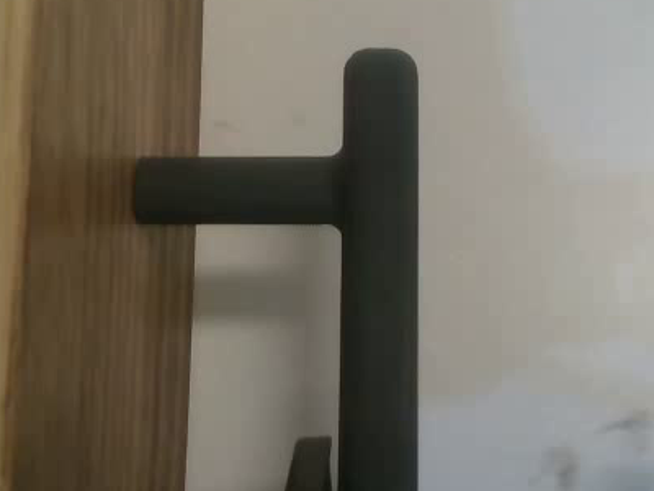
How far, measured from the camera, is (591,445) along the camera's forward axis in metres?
0.24

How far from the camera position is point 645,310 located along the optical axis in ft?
0.81

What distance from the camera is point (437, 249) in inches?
10.03

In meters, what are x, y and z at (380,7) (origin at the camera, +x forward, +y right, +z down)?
(0.269, 0.014, -0.064)

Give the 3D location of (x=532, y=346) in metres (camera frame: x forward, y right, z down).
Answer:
(0.248, 0.052, 0.026)

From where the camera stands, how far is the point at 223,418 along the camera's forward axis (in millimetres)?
250

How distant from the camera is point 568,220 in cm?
25.4

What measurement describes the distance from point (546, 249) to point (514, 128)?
0.110 feet

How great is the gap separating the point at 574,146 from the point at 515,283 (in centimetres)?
4.0

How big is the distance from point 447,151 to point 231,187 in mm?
100

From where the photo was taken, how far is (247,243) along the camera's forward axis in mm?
259

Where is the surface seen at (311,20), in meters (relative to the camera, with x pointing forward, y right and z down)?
(0.270, -0.004, -0.061)

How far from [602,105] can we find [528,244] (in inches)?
1.66

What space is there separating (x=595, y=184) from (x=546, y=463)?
0.07m

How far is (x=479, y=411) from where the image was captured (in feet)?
0.81

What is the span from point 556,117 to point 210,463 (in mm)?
127

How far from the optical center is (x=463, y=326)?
25.0cm

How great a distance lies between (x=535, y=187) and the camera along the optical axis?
0.26 meters
